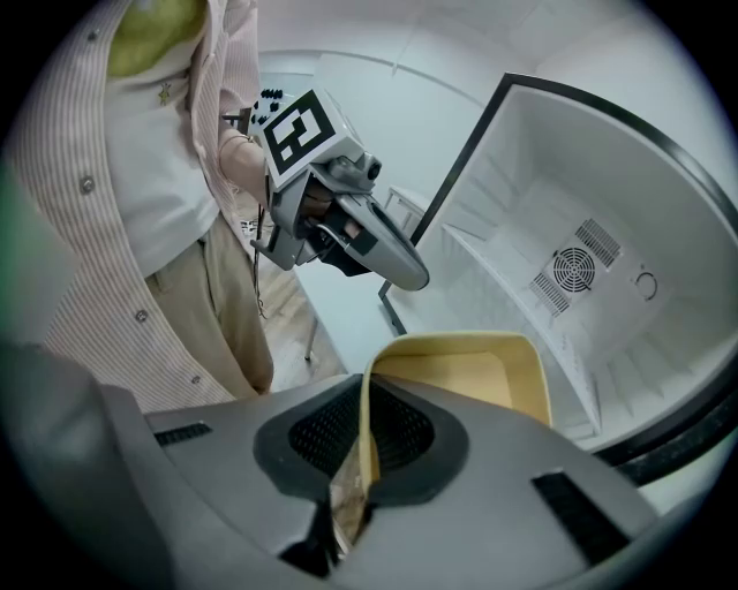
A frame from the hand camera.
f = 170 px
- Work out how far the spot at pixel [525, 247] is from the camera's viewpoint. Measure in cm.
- 28.3 cm
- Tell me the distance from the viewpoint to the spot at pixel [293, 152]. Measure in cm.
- 9.8 cm
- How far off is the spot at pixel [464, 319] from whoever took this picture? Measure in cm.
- 39.8 cm
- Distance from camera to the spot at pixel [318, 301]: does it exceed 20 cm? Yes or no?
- yes
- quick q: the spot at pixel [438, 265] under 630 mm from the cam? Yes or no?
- yes
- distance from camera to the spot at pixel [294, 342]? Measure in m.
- 0.983 m
